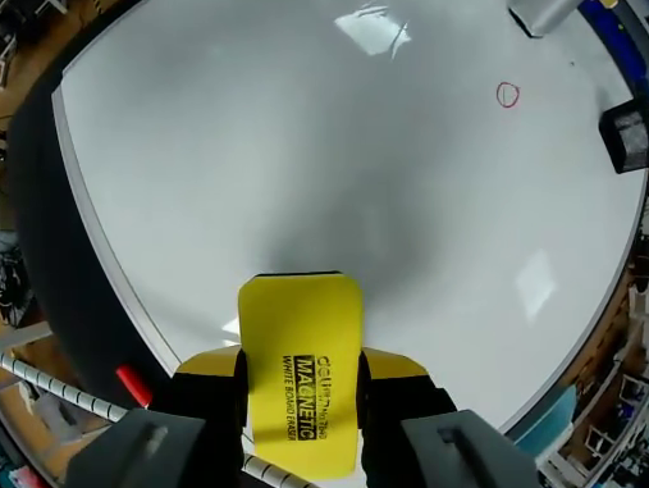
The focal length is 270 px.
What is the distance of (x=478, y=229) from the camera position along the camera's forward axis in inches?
6.65

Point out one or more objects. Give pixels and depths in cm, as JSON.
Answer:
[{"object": "yellow eraser", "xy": [298, 369], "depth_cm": 9.2}]

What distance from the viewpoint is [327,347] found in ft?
0.310

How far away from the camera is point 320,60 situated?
16.1cm

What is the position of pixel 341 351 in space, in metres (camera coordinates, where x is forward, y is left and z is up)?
(0.094, -0.007, -0.040)

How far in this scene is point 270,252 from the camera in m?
0.161

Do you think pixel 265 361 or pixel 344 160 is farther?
pixel 344 160

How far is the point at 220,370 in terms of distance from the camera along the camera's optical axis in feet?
0.252

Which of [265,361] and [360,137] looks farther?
[360,137]

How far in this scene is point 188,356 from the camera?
0.158 metres

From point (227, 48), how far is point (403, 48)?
0.453 ft

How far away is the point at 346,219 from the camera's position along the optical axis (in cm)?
16.4

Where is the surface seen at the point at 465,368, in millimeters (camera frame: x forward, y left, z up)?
(170, -109, -94)

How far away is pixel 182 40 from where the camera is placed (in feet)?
0.505

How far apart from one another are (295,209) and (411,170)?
0.261ft

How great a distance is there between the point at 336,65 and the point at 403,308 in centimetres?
17.2

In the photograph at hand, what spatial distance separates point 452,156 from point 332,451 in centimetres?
18.8
